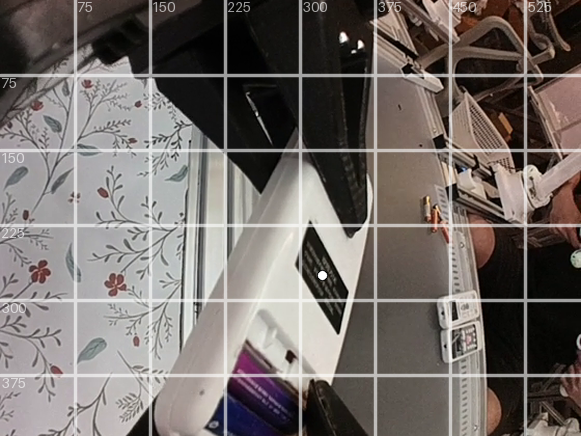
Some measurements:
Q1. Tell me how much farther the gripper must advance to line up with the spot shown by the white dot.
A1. 21 mm

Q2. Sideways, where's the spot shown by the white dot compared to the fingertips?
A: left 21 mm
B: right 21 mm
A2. B

